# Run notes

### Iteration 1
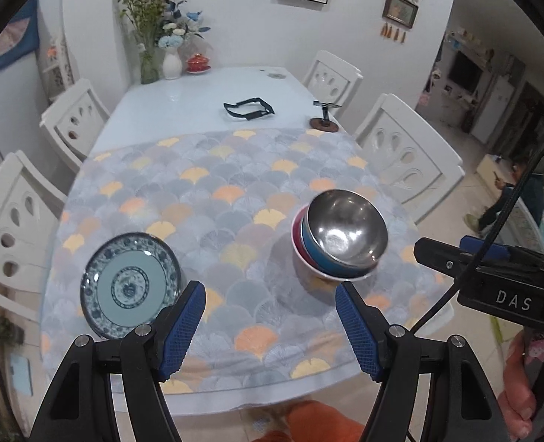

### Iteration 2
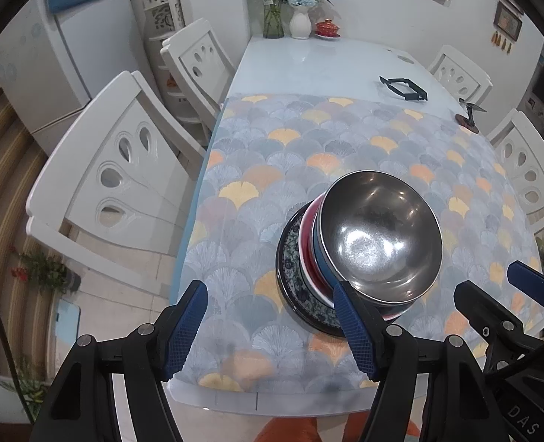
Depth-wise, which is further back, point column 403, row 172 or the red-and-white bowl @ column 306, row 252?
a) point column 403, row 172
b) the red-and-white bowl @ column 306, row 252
a) point column 403, row 172
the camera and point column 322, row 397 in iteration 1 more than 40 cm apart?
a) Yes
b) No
a) Yes
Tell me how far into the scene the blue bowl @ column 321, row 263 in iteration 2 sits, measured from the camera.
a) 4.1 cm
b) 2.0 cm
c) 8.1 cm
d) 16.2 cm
d) 16.2 cm
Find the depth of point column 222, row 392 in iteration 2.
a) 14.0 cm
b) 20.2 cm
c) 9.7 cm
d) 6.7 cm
b) 20.2 cm
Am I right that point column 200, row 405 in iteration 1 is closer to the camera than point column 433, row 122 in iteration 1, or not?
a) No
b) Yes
b) Yes
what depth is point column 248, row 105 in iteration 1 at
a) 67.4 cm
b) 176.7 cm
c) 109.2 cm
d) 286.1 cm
a) 67.4 cm
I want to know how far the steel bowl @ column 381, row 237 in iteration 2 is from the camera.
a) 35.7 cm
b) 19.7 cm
b) 19.7 cm
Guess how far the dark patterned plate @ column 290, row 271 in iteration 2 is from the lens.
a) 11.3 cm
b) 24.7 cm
b) 24.7 cm
